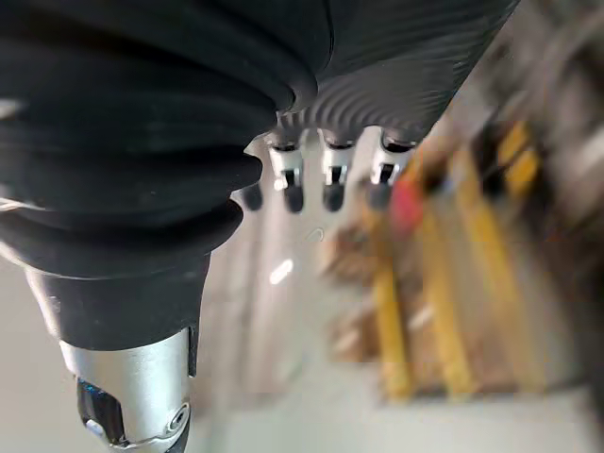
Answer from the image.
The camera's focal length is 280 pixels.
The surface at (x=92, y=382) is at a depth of eighty-five millimetres.
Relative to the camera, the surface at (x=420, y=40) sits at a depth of sixty-eight millimetres.
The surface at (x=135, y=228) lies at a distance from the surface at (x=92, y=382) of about fifty-eight millimetres.
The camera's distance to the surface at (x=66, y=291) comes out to sixty-seven millimetres.
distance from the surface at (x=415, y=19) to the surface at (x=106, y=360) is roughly one hundred seventeen millimetres
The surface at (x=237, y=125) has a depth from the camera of sixty-seven millimetres.
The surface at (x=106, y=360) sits eighty-one millimetres from the camera.
